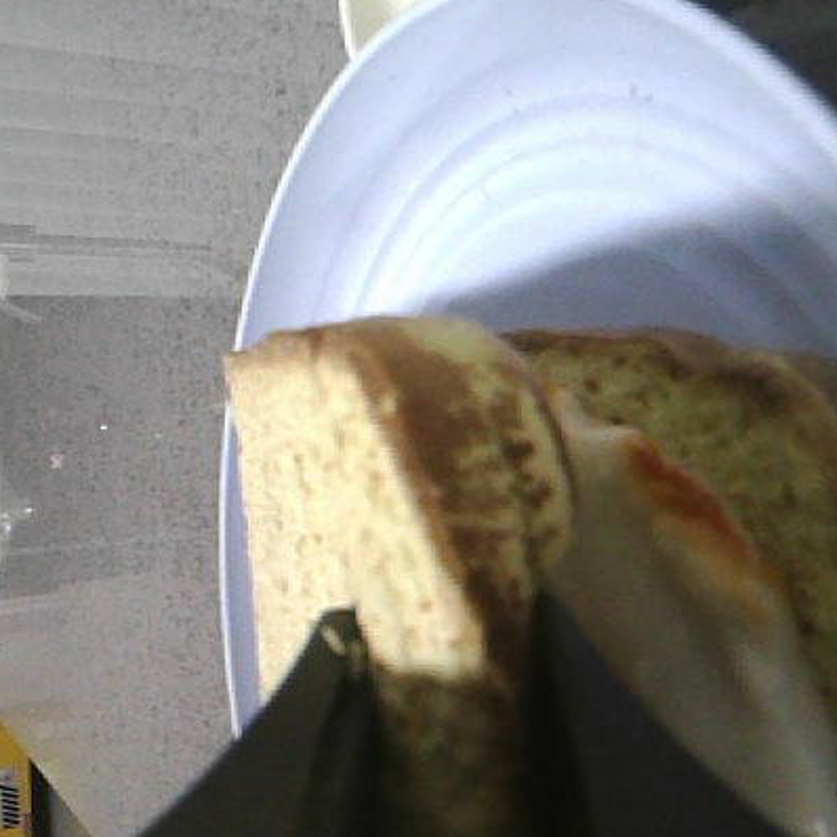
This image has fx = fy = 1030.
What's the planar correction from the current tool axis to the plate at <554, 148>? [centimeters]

right: 2 centimeters, up: 5 centimeters

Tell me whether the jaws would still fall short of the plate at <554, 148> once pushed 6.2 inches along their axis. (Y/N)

N

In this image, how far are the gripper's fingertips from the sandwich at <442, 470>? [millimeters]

34 millimeters

